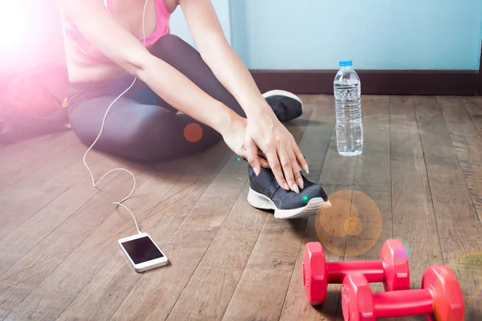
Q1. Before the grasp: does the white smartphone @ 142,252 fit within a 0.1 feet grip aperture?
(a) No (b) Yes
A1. (a)

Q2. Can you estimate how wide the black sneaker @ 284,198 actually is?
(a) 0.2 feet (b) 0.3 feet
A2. (b)

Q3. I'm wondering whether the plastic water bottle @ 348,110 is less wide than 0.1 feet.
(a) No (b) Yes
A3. (a)

